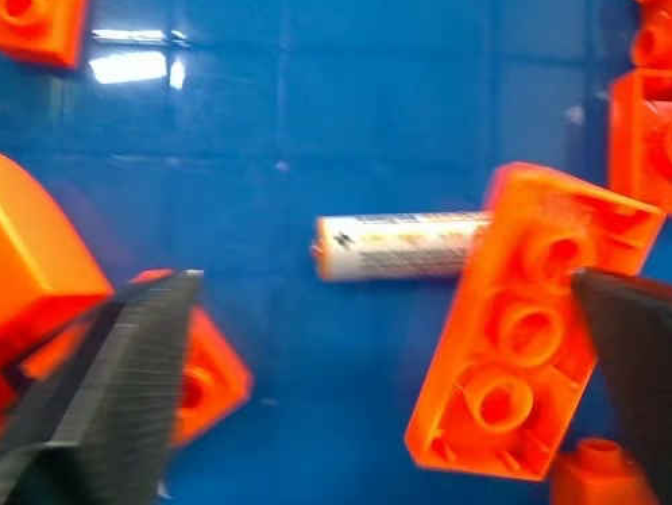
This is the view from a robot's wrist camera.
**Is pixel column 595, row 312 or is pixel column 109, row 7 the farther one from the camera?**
Pixel column 109, row 7 is further away.

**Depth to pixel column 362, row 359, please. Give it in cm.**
12.9 cm or so.

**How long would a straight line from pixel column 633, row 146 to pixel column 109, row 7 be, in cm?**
roughly 13.0 cm

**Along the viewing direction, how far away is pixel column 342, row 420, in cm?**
Pixel column 342, row 420 sits about 12.7 cm away.

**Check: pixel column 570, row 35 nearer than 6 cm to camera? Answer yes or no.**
No.

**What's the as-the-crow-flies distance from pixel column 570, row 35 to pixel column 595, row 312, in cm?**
I get 8.3 cm.

